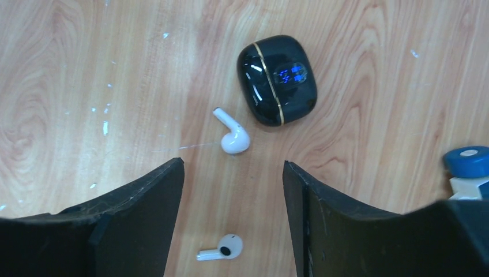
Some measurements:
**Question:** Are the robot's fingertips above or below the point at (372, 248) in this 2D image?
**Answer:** Above.

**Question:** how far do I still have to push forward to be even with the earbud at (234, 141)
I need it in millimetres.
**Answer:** 16 mm.

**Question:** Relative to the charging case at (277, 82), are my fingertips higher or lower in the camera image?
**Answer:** Lower.

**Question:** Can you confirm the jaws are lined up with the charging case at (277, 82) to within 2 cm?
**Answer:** No.

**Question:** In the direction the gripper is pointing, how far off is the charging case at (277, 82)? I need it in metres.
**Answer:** Approximately 0.036 m.

